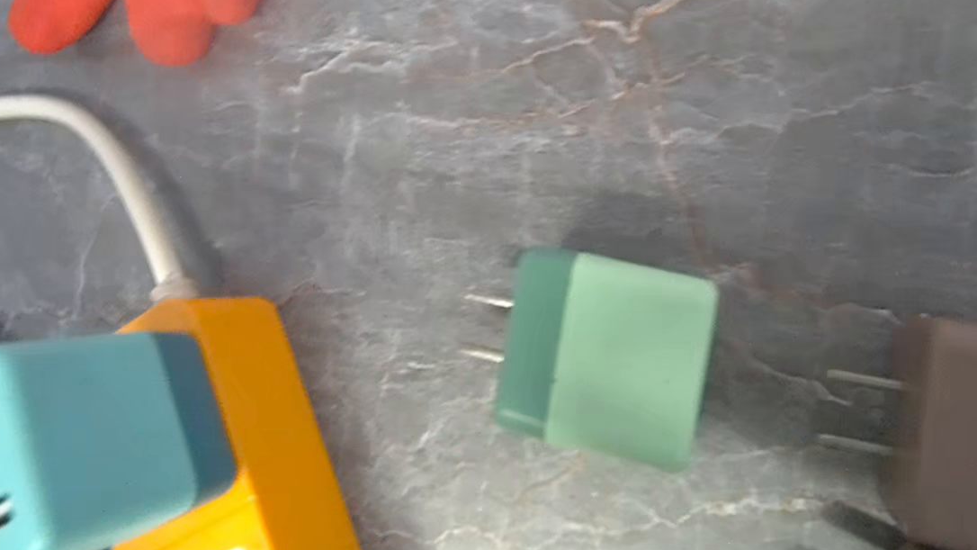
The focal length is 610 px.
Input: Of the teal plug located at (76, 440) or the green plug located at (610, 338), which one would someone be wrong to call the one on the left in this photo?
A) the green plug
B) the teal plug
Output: A) the green plug
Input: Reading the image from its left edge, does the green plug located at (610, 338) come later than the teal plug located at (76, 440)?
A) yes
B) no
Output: A) yes
